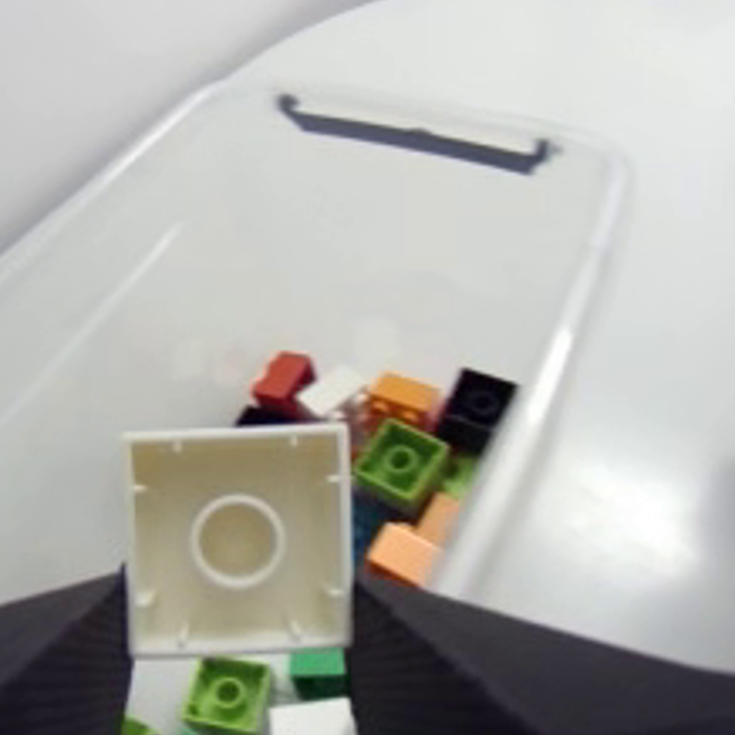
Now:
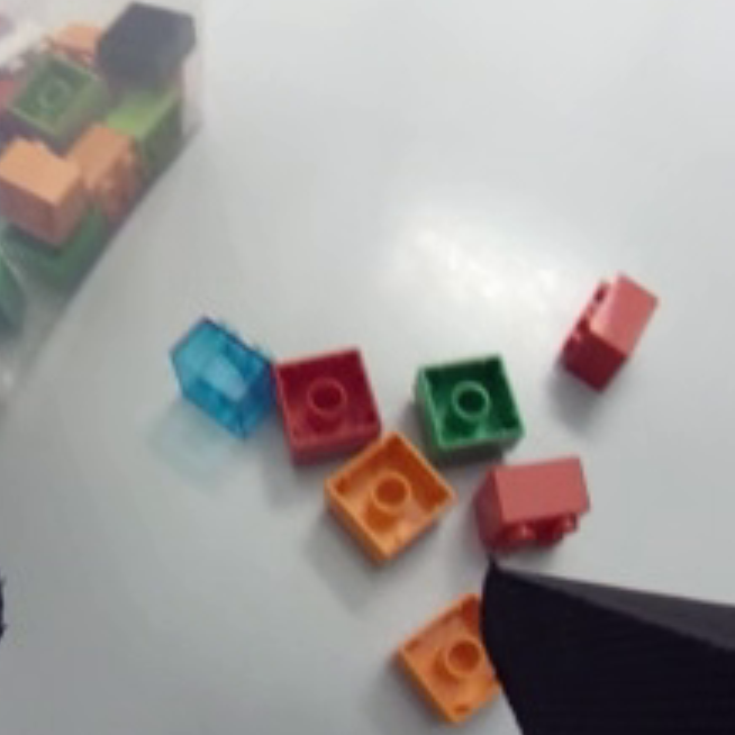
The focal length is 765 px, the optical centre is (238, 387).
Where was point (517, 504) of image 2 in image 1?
out of view
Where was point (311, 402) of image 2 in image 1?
out of view
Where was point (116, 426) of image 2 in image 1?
out of view
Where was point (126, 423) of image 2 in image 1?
out of view
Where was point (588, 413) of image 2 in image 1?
out of view
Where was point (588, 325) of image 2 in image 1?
out of view
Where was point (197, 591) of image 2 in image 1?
out of view
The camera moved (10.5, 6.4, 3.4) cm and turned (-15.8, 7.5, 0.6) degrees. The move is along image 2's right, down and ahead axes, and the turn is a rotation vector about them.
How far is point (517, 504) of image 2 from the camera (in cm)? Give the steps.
Match in image 1: out of view, so can't triangulate
Depth by eye ≈ 23.1 cm
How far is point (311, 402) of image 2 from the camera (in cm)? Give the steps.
Match in image 1: out of view, so can't triangulate
Depth by eye ≈ 26.1 cm
